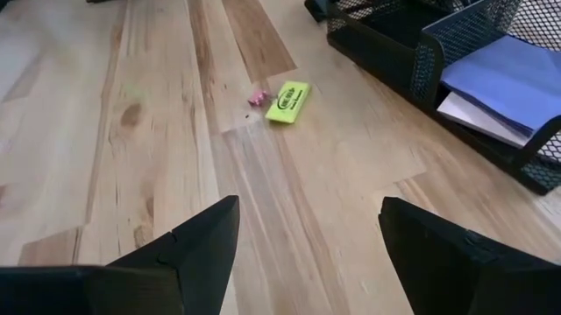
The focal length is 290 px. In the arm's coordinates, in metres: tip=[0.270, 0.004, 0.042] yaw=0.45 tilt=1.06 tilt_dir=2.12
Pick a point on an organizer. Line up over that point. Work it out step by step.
Organizer: at (431, 36)
Spot straight below the gripper: (324, 258)
Gap right in the picture ≈ 0.075 m
Gap up in the picture ≈ 0.105 m
Picture right, in the arm's axes = (cos(yaw), sin(yaw)) = (cos(0.45), sin(0.45)) = (0.900, 0.435)
Picture up, in the arm's axes = (-sin(yaw), cos(yaw)) = (-0.435, 0.900)
Move = gap right × picture right + gap up × picture up = 0.075 × (0.900, 0.435) + 0.105 × (-0.435, 0.900) = (0.022, 0.127) m
Target = tip + move = (0.270, 0.004) + (0.022, 0.127) = (0.292, 0.131) m
Distance to move = √(0.022² + 0.127²) = 0.129 m
Already lined up (within 0.02 m)? 0.129 ≥ 0.02, so no
